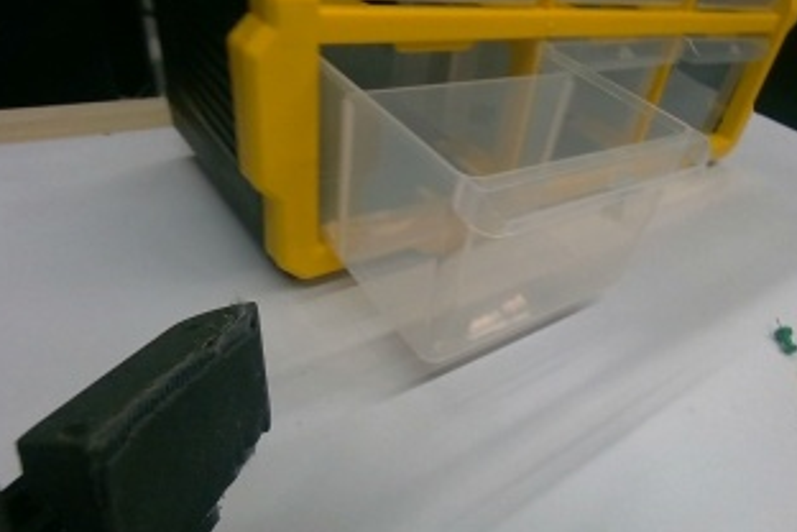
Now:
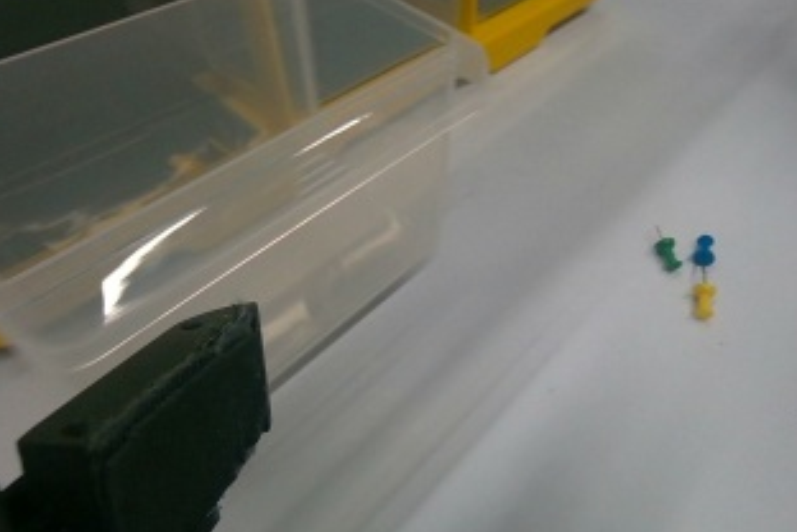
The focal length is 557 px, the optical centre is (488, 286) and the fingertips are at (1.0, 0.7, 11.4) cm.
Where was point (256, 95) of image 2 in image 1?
[484, 159]
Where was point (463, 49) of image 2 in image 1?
[693, 140]
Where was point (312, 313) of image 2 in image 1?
[527, 305]
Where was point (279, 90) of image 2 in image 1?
[511, 156]
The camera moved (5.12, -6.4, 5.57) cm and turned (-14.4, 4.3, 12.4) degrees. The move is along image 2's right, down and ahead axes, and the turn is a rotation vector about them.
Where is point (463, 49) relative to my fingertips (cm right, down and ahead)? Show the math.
Same point in image 1: (693, 140)
Lens distortion: small
With the camera's turn undone = (693, 140) rotated by (14.4, -4.3, -12.4) degrees = (612, -59)
Parallax in x = 612 - 463 = 149 px
Pixels from centre = 612 - 488 = 124 px
Depth = (focal length × move right - pixels from centre × move ahead) / parallax = (557 × 5.12 - 124 × 5.57) / 149 = (2851.84 - 690.68) / 149 = 2161.16 / 149 = 14.5 cm
Right of the camera = (x - centre x) × depth / focal length = (463 - 488) × 14.5 / 557 = -0.7 cm
Down from the camera = (y - centre y) × depth / focal length = (49 - 286) × 14.5 / 557 = -6.2 cm
From the fingertips = (right, down, depth) - fingertips = (-0.7, -6.2, 14.5) - (1.0, 0.7, 11.4) = (-1.7, -6.9, 3.1) cm
Between the fingers? no
